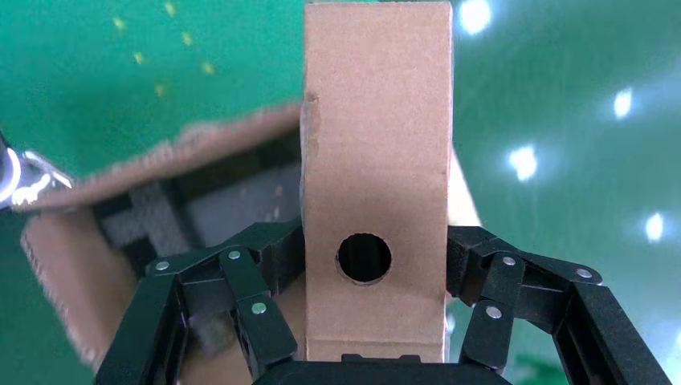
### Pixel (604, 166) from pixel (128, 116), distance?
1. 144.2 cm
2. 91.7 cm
2. 91.7 cm

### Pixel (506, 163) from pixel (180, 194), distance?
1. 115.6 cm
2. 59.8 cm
2. 59.8 cm

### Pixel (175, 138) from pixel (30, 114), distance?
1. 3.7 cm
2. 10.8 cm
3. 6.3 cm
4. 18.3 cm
4. 18.3 cm

